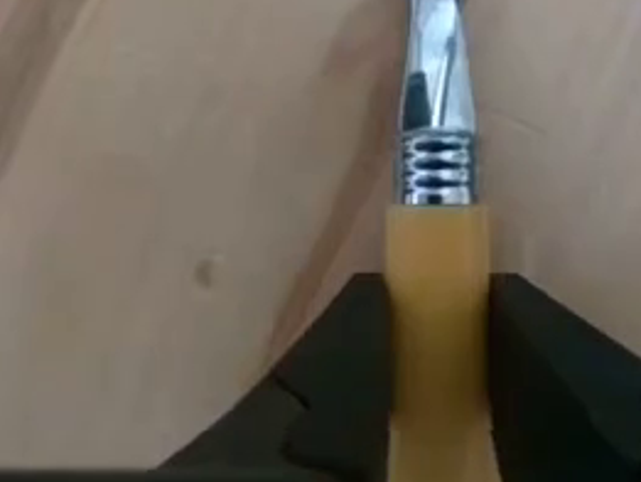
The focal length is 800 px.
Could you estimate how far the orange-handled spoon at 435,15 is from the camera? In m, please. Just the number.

0.088

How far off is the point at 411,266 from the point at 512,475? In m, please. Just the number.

0.026

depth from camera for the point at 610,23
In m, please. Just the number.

0.087

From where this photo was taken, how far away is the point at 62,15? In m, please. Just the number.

0.092

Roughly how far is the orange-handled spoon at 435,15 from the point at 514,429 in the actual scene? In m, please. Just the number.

0.046

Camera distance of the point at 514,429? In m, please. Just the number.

0.088

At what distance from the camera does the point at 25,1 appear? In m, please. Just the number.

0.092

